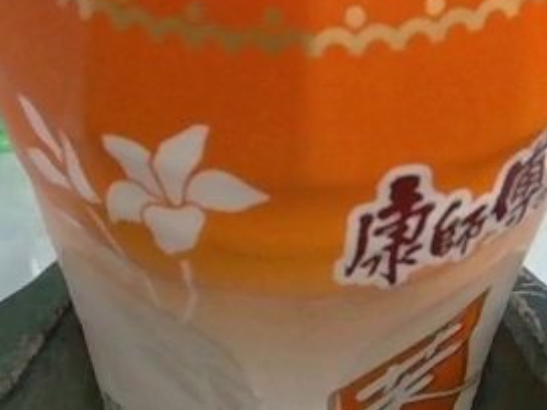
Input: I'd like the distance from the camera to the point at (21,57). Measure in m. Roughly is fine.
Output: 0.07m
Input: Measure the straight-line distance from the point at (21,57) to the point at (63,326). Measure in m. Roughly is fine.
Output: 0.04m
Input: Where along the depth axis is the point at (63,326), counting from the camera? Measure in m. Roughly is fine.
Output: 0.10m
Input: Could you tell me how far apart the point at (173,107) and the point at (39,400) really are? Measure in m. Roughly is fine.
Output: 0.04m
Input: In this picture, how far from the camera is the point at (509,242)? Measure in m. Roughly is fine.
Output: 0.08m
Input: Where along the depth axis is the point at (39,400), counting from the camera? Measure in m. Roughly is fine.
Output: 0.08m
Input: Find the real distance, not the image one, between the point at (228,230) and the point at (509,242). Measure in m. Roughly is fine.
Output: 0.03m
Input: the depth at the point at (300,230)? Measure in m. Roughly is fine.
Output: 0.07m
